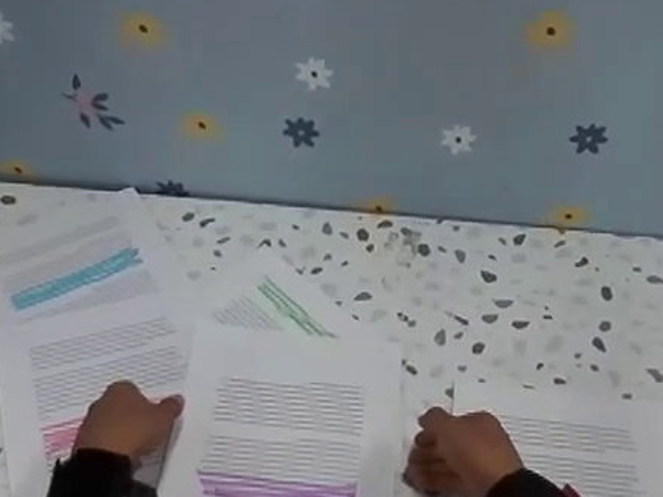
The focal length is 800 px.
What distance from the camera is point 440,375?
0.787 metres

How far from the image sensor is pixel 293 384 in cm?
77.2

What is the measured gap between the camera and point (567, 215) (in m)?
0.914

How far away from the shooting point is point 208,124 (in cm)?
87.5

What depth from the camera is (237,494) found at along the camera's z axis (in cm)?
69.8

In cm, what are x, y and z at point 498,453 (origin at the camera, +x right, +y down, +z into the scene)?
(12.7, 15.6, 59.3)

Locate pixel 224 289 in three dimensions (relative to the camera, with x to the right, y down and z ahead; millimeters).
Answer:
(-113, 45, 856)

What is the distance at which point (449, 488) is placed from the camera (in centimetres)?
69.6

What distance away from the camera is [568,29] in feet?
2.485

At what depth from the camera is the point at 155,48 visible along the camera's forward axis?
0.820 meters

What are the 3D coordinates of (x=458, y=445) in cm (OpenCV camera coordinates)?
(9.8, 15.4, 60.7)

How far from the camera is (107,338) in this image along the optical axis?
808 millimetres
